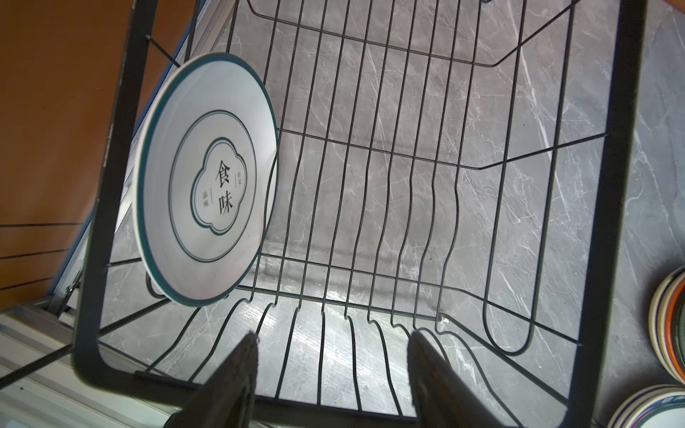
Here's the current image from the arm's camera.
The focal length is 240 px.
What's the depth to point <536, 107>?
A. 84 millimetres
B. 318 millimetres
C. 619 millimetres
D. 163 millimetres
B
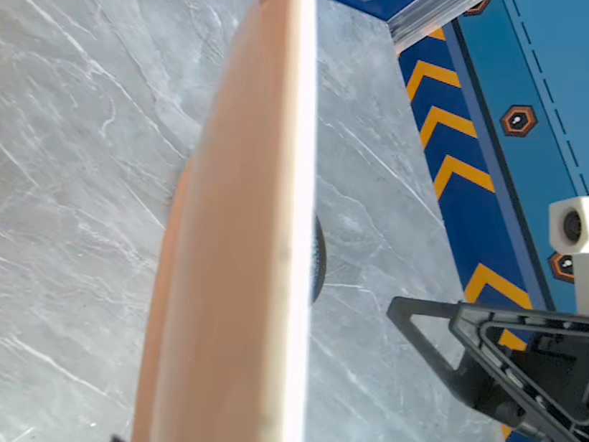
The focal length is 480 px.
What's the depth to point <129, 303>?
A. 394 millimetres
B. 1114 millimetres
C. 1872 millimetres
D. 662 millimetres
A
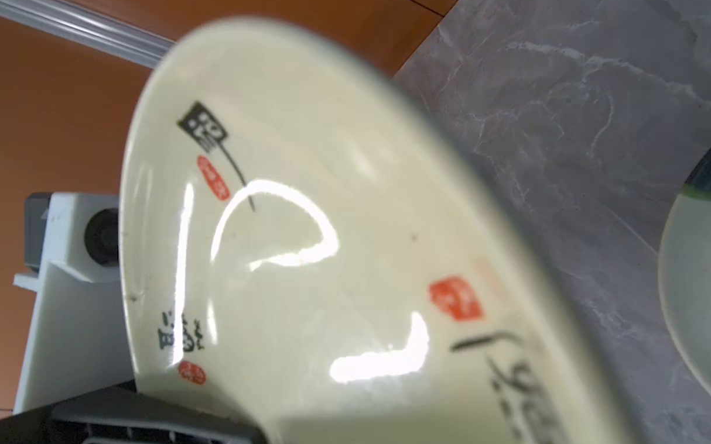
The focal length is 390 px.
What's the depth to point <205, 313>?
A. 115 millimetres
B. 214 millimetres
A
